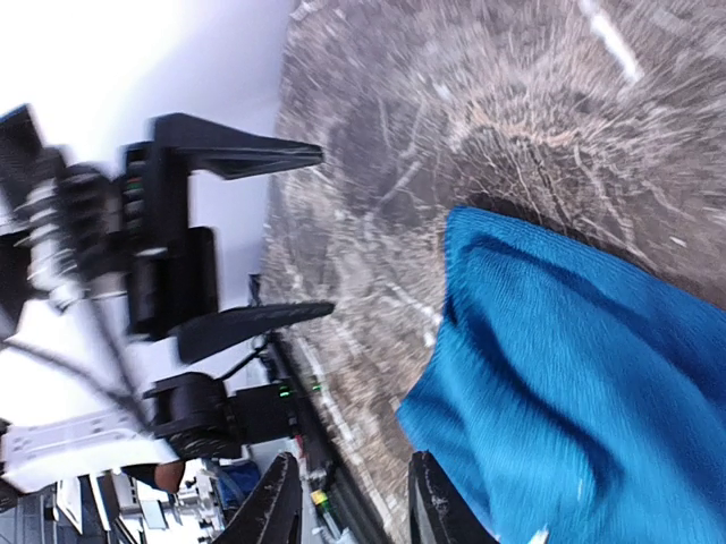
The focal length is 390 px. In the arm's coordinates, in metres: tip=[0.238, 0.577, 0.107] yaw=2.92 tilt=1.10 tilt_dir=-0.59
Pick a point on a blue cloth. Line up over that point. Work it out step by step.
Blue cloth: at (565, 402)
Spot straight below the gripper: (514, 408)
Offset right in the picture ≈ 0.017 m
Offset up in the picture ≈ 0.005 m
Picture right, in the arm's axes = (cos(yaw), sin(yaw)) = (cos(2.92), sin(2.92)) = (-0.976, 0.220)
Picture up, in the arm's axes = (-sin(yaw), cos(yaw)) = (-0.220, -0.976)
Move = offset right × picture right + offset up × picture up = 0.017 × (-0.976, 0.220) + 0.005 × (-0.220, -0.976) = (-0.018, -0.001) m
New position = tip + move = (0.238, 0.577) + (-0.018, -0.001) = (0.220, 0.576) m
Length of the move = √((-0.018)² + (-0.001)²) = 0.018 m
Lined up before the move (within 0.02 m)? 0.018 < 0.02, so yes
